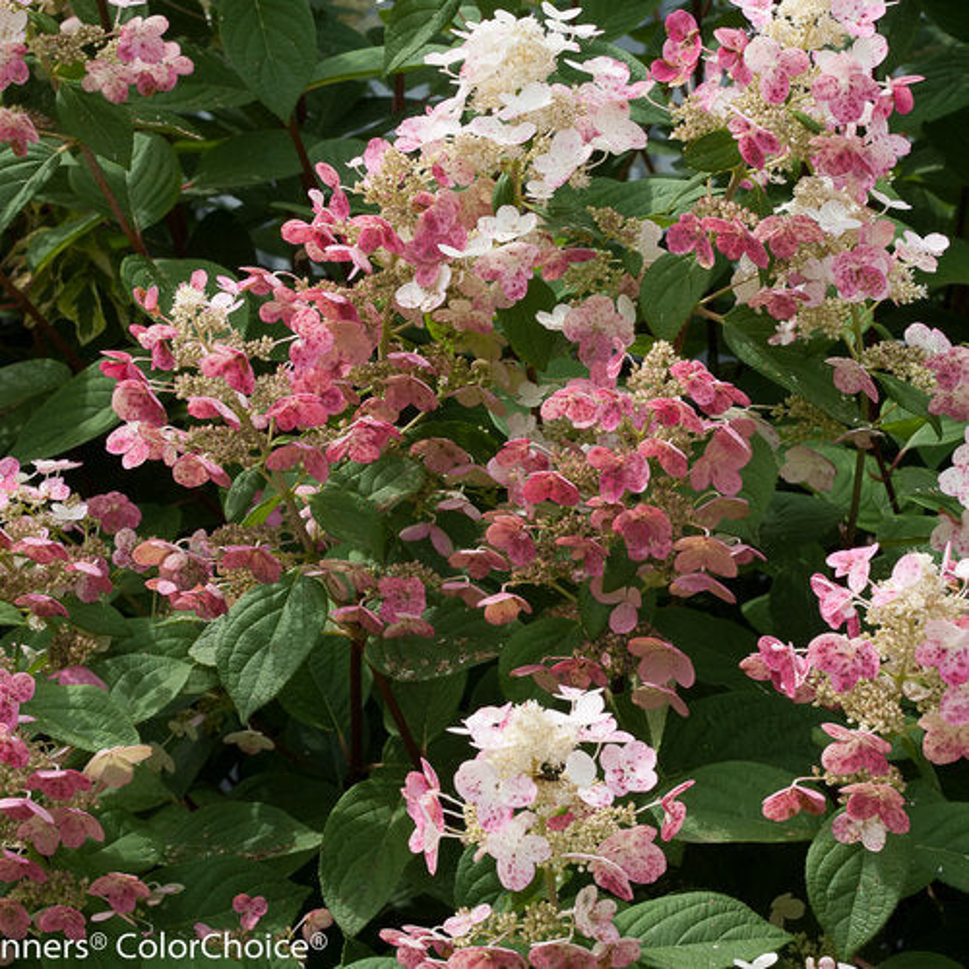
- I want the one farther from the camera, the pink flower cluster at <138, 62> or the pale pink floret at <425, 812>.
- The pink flower cluster is further.
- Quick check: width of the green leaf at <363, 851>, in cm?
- Approximately 2.9 centimeters.
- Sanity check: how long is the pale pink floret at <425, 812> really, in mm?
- 33 millimeters or so.
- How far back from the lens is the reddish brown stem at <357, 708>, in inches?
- Close to 32.3 inches.
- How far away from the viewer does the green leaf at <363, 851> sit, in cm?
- About 77.6 centimeters from the camera.
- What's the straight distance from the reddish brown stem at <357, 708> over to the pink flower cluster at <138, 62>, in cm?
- Best guess: 26.7 centimeters.
